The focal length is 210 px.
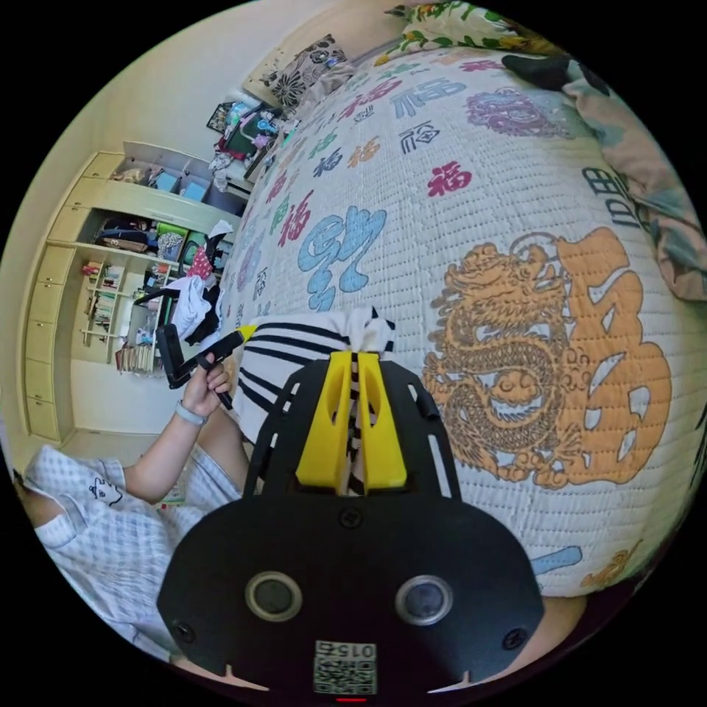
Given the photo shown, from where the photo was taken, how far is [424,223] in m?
0.177

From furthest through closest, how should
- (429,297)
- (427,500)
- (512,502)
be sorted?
(429,297)
(512,502)
(427,500)

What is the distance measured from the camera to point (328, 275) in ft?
0.886

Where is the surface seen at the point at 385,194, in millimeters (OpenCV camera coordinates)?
(46, -212, 214)

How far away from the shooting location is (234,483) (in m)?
0.439

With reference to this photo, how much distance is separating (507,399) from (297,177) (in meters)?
0.668

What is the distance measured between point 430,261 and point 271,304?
1.056ft

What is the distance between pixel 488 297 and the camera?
0.439 ft

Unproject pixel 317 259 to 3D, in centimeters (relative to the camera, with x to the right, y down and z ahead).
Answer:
(-5.1, -15.4, 29.5)

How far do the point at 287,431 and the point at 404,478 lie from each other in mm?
45

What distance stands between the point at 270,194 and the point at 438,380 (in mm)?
844

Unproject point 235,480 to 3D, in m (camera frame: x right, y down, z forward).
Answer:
(-0.311, 0.327, 0.452)

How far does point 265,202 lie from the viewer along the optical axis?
2.014ft

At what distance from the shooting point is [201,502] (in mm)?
361

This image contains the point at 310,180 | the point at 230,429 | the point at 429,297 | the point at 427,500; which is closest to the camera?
the point at 427,500

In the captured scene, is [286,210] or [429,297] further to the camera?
[286,210]

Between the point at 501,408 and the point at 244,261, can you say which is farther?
the point at 244,261

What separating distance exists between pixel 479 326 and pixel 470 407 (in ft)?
0.201

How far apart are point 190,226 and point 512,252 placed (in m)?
3.140

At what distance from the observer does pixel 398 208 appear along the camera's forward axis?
0.660 ft

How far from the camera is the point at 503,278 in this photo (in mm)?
126

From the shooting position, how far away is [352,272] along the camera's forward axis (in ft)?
0.787
